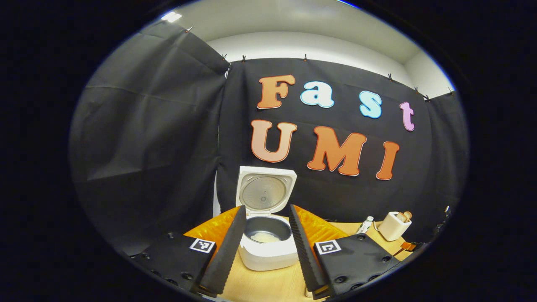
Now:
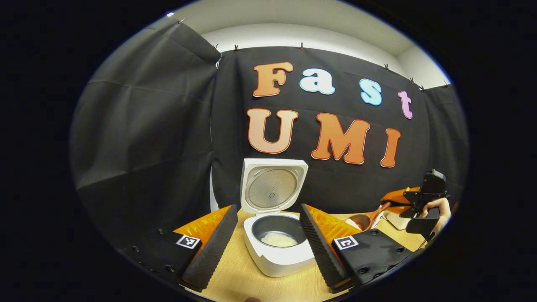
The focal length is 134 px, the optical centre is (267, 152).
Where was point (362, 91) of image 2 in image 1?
[361, 104]
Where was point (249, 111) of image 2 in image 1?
[253, 122]
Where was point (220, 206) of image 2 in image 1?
[224, 207]
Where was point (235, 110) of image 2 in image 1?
[241, 120]
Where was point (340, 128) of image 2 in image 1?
[336, 141]
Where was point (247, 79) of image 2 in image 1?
[253, 91]
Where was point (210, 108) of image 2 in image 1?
[218, 117]
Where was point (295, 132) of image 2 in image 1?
[293, 143]
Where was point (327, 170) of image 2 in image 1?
[321, 180]
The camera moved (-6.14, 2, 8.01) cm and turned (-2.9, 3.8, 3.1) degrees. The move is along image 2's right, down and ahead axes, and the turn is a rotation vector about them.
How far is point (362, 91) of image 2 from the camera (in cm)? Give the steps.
Same point in image 1: (361, 104)
Lens distortion: too large to triangulate
Depth ≈ 66.7 cm
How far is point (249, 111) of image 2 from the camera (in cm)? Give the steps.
Same point in image 1: (253, 122)
Lens distortion: too large to triangulate
Depth ≈ 87.6 cm
